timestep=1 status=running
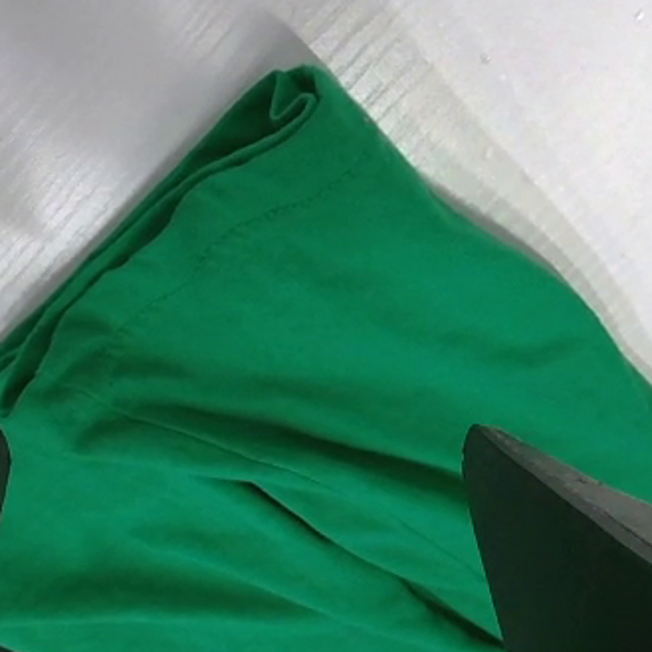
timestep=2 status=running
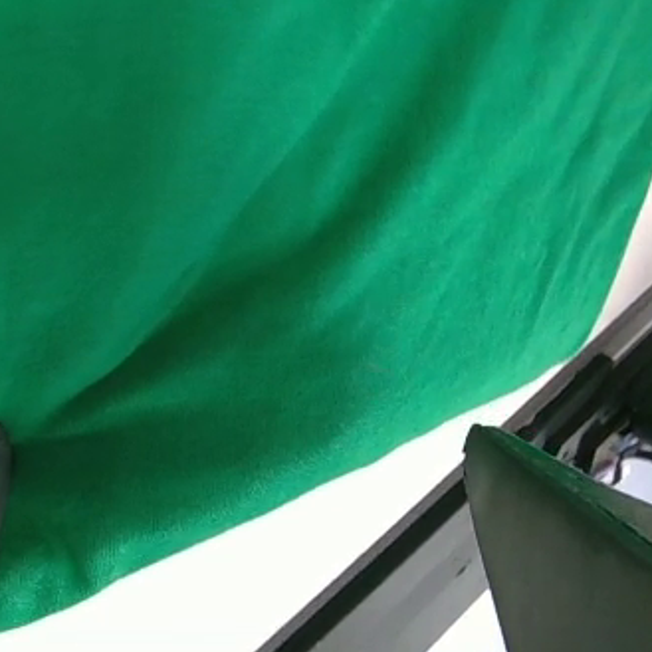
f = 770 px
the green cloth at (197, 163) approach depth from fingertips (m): 0.037
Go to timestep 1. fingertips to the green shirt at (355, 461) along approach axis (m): 0.036
